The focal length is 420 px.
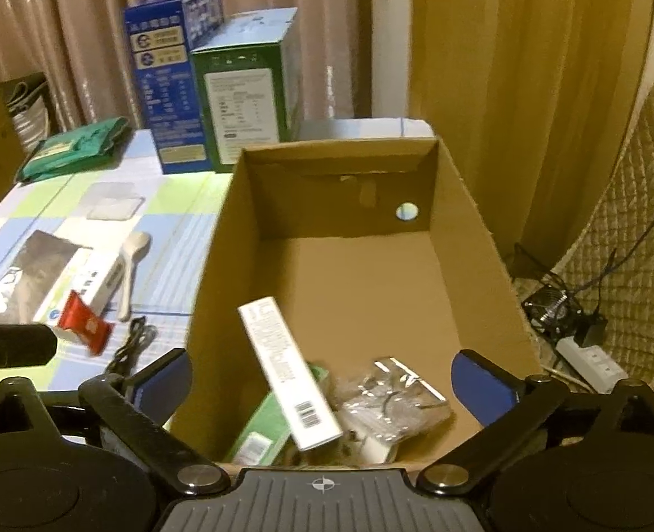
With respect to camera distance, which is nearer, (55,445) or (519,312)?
(55,445)

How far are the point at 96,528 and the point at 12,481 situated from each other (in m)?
0.017

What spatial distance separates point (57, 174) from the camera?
667 mm

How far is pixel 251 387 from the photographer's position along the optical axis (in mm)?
355

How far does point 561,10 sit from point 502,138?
0.286 metres

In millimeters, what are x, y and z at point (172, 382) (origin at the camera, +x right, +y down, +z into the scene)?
(-41, 31, 104)

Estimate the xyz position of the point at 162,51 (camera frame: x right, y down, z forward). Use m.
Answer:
(-0.227, -0.294, 0.498)

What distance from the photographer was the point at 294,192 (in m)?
0.464

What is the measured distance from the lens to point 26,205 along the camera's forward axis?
61.0cm

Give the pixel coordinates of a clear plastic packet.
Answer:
(392, 404)

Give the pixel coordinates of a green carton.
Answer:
(266,426)

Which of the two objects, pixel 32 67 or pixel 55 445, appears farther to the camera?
pixel 32 67

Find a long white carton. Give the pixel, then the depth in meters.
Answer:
[290, 376], 0.267 meters

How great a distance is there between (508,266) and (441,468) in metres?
0.981

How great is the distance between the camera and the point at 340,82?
144.5 cm

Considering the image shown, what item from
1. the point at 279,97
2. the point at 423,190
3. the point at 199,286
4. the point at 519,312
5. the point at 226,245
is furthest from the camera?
the point at 279,97

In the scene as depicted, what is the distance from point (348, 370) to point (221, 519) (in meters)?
0.342

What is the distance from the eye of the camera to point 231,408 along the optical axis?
0.320 meters

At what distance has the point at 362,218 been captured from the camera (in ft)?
1.604

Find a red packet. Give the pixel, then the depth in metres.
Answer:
(83, 322), 0.384 metres

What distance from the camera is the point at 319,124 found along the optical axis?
726mm

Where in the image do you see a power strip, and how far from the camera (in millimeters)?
(589, 359), 665 millimeters

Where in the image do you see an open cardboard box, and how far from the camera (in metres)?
[482, 251], 0.321 metres
